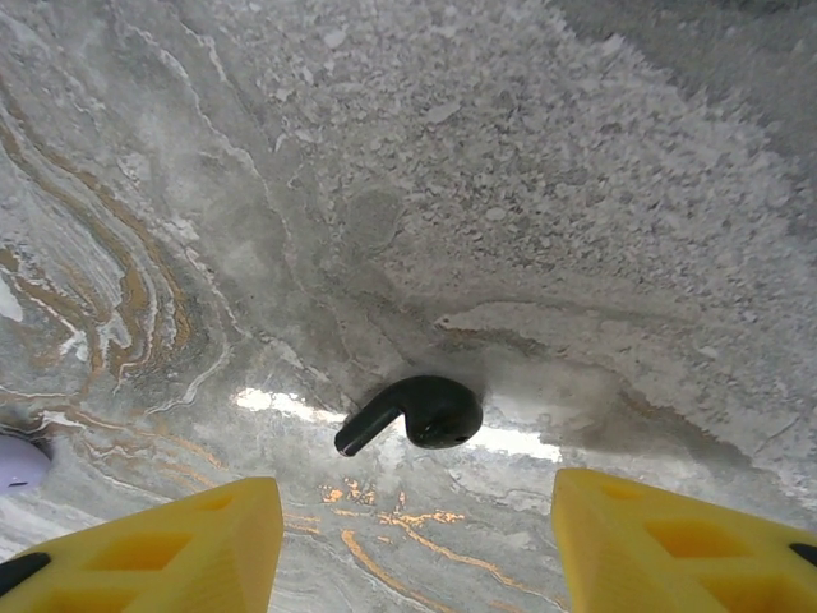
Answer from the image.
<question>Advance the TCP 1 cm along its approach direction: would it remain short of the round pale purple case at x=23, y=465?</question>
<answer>yes</answer>
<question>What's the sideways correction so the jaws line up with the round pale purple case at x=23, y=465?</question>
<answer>Estimate: 0.097 m left.</answer>
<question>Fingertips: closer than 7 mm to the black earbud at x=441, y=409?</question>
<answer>no</answer>
